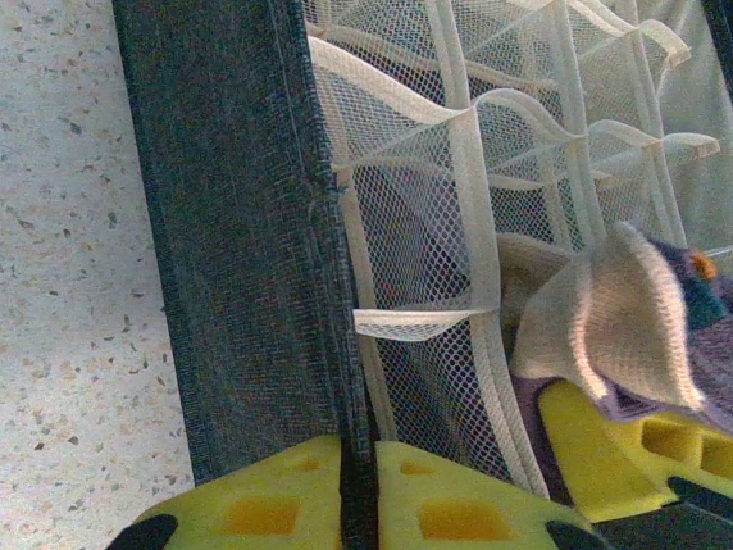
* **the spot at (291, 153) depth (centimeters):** 9.6
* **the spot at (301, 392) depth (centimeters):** 10.1
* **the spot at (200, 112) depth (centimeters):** 12.7
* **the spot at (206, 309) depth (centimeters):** 13.9
